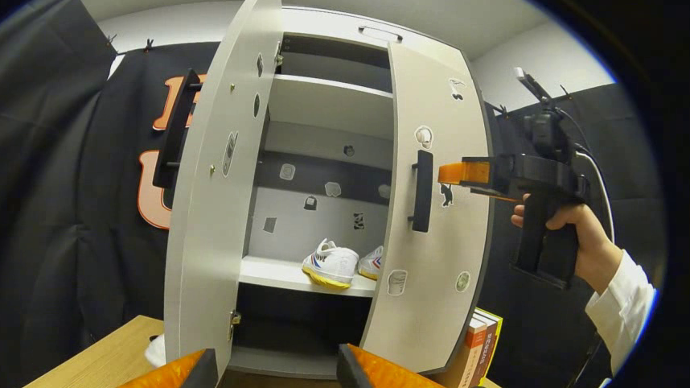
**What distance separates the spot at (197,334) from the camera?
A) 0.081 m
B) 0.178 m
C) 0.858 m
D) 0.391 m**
B

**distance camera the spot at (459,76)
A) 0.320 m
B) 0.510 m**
B

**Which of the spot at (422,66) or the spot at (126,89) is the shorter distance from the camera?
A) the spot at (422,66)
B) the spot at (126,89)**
A

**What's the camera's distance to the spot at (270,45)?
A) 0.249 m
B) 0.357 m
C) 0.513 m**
B

